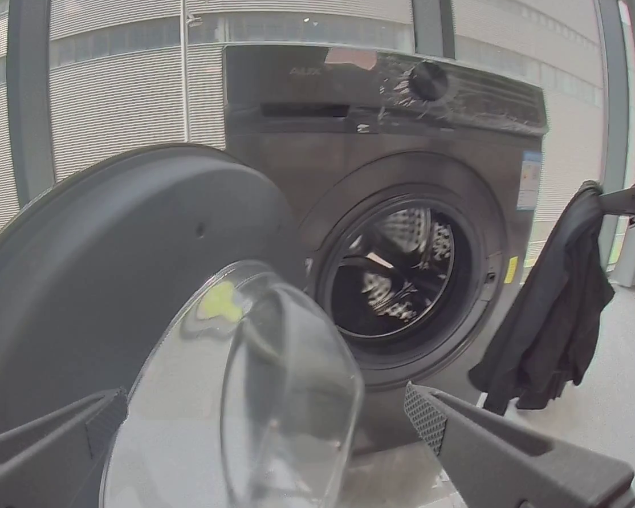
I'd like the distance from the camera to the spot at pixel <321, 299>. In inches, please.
It's 18.9 in away.
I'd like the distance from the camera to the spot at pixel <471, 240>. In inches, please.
It's 20.4 in away.
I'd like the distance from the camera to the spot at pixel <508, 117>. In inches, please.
It's 17.6 in away.
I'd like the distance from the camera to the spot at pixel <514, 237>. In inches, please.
It's 21.4 in away.
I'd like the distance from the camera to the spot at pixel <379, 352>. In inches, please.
It's 22.5 in away.
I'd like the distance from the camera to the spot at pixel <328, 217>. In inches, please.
It's 17.4 in away.
